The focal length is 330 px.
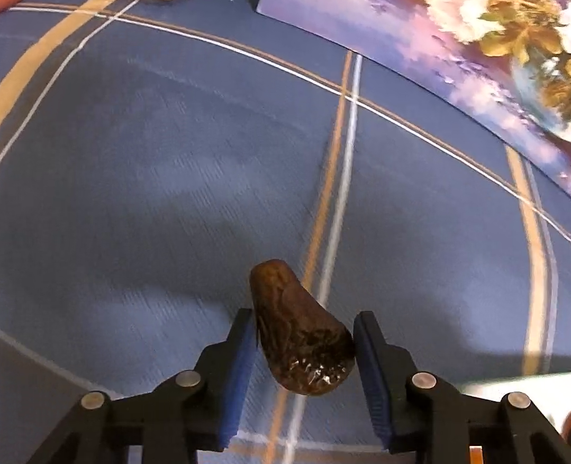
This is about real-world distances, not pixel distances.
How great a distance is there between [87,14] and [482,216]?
349 millimetres

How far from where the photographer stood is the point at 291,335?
10.0cm

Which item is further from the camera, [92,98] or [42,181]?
[92,98]

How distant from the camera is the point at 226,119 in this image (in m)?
0.177

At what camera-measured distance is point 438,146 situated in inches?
9.11

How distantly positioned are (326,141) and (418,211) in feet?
0.246

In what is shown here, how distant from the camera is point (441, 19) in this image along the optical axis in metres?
0.203

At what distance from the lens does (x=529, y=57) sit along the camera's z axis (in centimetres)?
20.1

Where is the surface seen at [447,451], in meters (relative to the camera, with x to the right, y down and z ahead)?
(0.030, 0.042, 0.045)

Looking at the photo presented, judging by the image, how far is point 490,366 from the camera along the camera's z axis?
178mm

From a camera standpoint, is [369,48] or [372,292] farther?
[369,48]

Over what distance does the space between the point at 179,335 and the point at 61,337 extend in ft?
0.186

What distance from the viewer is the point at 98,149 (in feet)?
0.483

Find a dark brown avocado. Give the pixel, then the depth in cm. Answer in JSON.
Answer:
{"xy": [302, 336], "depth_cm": 10.0}

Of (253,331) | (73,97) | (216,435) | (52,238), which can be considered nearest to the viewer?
(216,435)

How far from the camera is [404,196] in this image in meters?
0.199

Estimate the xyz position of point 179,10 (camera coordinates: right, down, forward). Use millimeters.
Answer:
(-85, -173, 202)

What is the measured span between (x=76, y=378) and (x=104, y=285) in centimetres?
4.5
